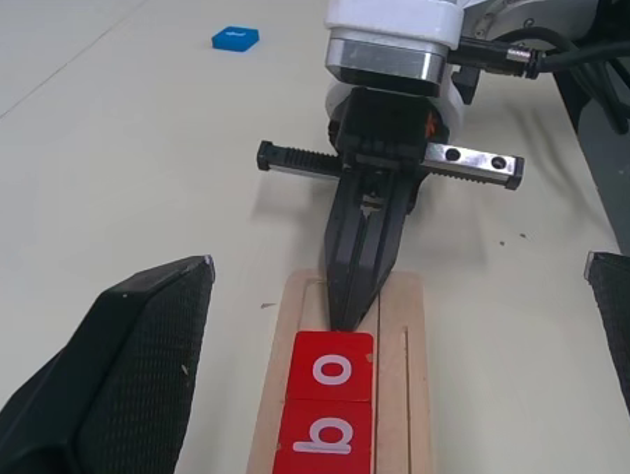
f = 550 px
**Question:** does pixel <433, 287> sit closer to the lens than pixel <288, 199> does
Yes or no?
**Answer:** Yes

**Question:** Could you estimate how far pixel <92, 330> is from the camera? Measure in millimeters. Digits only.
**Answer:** 72

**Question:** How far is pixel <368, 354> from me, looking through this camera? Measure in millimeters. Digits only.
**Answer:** 195

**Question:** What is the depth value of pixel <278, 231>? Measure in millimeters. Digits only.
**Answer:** 275

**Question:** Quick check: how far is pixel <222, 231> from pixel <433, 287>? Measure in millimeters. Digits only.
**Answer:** 108

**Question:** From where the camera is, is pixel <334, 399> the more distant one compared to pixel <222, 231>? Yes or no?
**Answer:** No

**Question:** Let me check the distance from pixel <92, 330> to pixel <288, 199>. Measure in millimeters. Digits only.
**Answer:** 226

